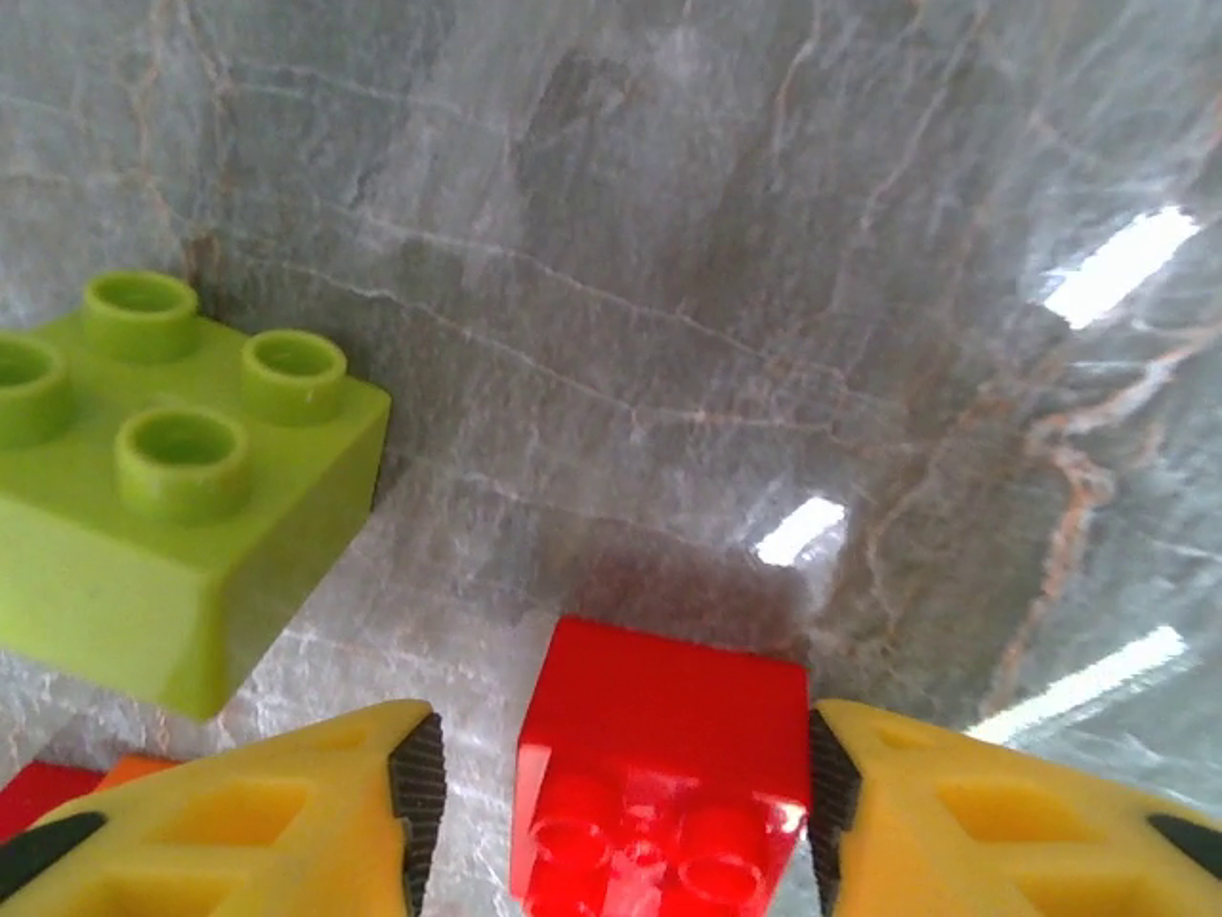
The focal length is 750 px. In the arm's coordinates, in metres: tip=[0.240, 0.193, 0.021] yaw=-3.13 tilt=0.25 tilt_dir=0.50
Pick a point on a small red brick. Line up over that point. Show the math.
Small red brick: pixel (669, 746)
Spot straight below the gripper: (621, 733)
Error right in the picture ~ 0.007 m
Error up in the picture ~ 0.012 m
Picture right, in the arm's axes = (cos(yaw), sin(yaw)) = (cos(-3.13), sin(-3.13)) = (-1.000, -0.012)
Picture up, in the arm's axes = (-sin(yaw), cos(yaw)) = (0.012, -1.000)
Move = error right * picture right + error up * picture up = 0.007 * (-1.000, -0.012) + 0.012 * (0.012, -1.000) = (-0.007, -0.012) m
New position = tip + move = (0.240, 0.193) + (-0.007, -0.012) = (0.233, 0.181) m
Length of the move = sqrt((-0.007)**2 + (-0.012)**2) = 0.014 m
Lined up before the move (within 0.02 m)? 0.014 < 0.02, so yes
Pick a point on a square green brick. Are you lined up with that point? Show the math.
Square green brick: pixel (172, 516)
Spot straight below the gripper: (621, 733)
Error right in the picture ~ -0.030 m
Error up in the picture ~ 0.045 m
Picture right, in the arm's axes = (cos(yaw), sin(yaw)) = (cos(-3.13), sin(-3.13)) = (-1.000, -0.012)
Picture up, in the arm's axes = (-sin(yaw), cos(yaw)) = (0.012, -1.000)
Move = error right * picture right + error up * picture up = -0.030 * (-1.000, -0.012) + 0.045 * (0.012, -1.000) = (0.031, -0.045) m
New position = tip + move = (0.240, 0.193) + (0.031, -0.045) = (0.271, 0.148) m
Length of the move = sqrt(0.031**2 + (-0.045)**2) = 0.055 m
Lined up (within 0.02 m)? 0.055 >= 0.02, so no
